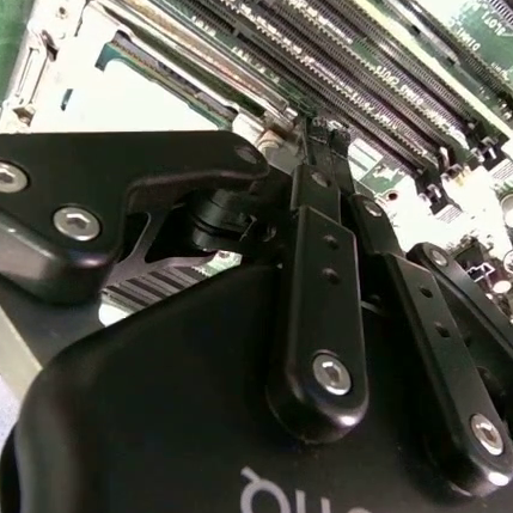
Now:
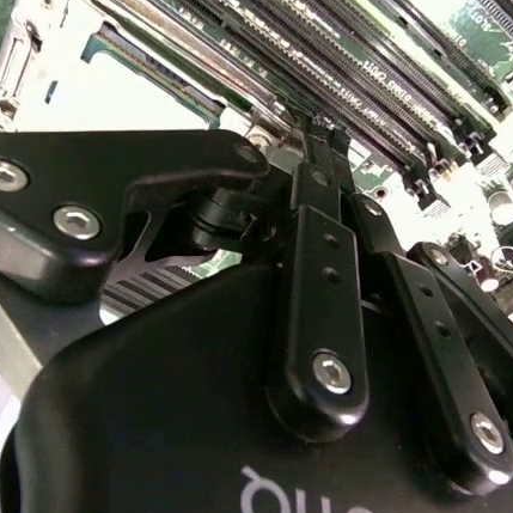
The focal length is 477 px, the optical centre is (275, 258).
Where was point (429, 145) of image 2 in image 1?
[442, 149]
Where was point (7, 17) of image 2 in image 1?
[23, 27]
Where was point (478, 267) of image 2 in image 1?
[491, 269]
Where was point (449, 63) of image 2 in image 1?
[461, 71]
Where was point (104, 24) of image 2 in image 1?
[118, 33]
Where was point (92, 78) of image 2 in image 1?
[107, 85]
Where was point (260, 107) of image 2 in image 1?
[272, 111]
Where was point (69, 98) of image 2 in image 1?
[85, 105]
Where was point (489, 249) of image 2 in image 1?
[502, 251]
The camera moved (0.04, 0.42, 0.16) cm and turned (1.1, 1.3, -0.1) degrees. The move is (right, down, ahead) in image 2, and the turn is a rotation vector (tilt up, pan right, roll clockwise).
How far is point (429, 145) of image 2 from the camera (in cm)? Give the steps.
In image 1: (442, 149)
Lens distortion: small
Without the rotation = (442, 149) rotated by (-1.1, -1.3, 0.1) degrees = (429, 160)
Disparity in y = 160 - 145 = 15 px
Pixels from centre = 160 - 258 = -98 px
Depth = (focal length * move down - pixels from centre * move ahead) / disparity = (477 * 0.42 - (-98) * 0.16) / 15 = (200.34 - (-15.68)) / 15 = 216.02 / 15 = 14.4 cm
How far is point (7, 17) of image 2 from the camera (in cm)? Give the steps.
In image 1: (23, 27)
Lens distortion: too large to triangulate
Estimated depth ≈ 13.4 cm
